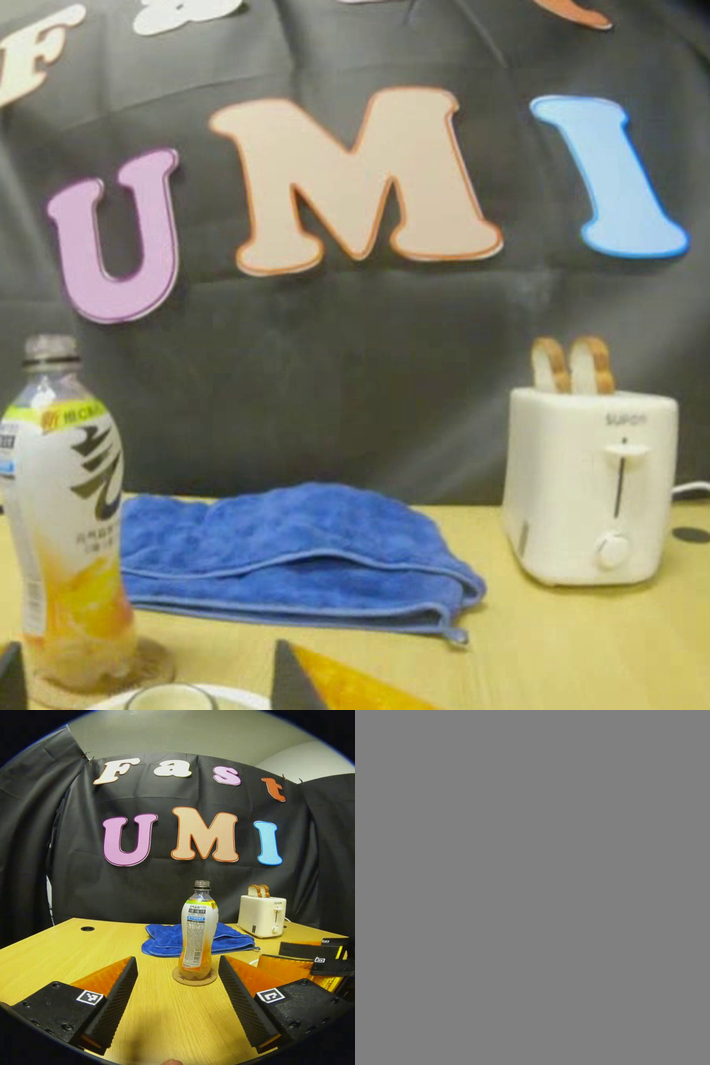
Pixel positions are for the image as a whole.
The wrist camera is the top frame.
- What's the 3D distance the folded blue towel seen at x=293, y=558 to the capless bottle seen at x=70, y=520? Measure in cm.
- The distance is about 18.8 cm.
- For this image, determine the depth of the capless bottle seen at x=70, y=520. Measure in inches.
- Somewhere near 7.3 in.
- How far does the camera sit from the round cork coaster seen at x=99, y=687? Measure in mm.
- It's about 184 mm away.
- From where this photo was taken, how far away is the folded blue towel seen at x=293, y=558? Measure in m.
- 0.333 m or so.
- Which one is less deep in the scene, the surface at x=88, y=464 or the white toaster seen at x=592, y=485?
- It looks like the surface at x=88, y=464 is nearer.
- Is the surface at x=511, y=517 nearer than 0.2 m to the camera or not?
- No.
